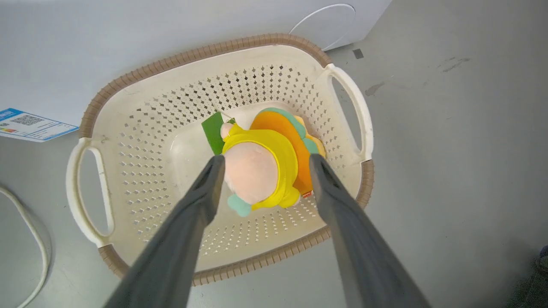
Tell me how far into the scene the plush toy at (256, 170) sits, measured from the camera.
235 millimetres.
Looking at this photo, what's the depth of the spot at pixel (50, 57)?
197 millimetres.
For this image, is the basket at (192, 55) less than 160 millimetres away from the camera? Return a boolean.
False
